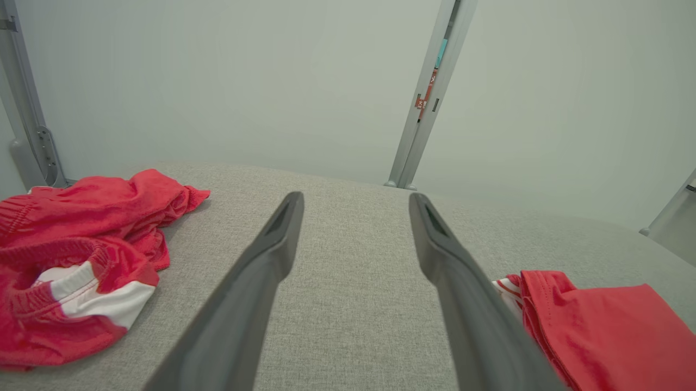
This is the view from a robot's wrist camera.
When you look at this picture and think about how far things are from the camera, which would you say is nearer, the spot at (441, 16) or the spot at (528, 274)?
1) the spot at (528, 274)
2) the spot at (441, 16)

1

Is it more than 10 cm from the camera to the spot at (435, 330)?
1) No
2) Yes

2

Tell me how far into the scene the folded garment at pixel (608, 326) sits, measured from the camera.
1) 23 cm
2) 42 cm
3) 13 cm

1

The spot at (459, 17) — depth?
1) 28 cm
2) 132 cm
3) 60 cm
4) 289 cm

3

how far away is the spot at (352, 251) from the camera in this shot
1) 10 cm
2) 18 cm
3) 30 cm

3

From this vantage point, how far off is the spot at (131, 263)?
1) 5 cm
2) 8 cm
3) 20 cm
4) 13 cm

3

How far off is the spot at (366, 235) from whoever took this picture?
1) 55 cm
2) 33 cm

2

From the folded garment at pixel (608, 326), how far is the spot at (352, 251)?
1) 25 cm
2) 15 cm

1

